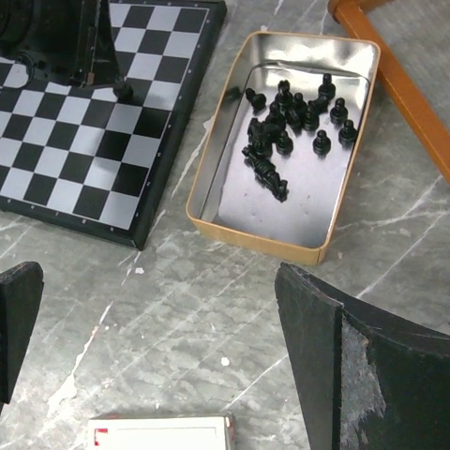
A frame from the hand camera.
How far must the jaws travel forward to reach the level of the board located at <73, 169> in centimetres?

Approx. 23.1 centimetres.

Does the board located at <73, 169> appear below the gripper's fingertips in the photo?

No.

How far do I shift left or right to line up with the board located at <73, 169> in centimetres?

It's 9.8 centimetres to the left.

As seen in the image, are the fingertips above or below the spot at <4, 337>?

The fingertips appear above the spot at <4, 337> in the image.

